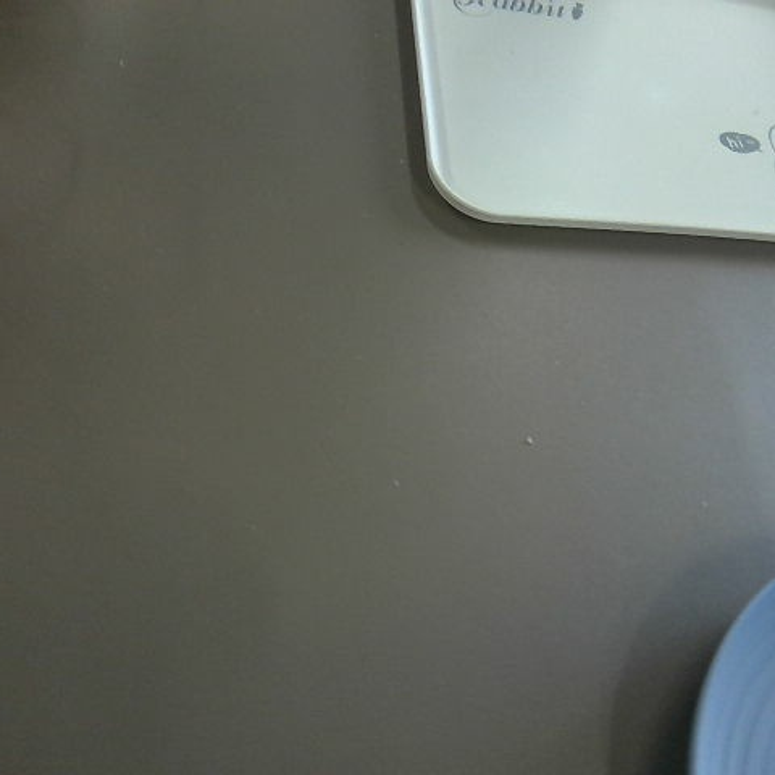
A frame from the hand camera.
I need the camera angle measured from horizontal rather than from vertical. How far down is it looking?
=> 63 degrees
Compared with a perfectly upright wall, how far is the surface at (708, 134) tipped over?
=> 90 degrees
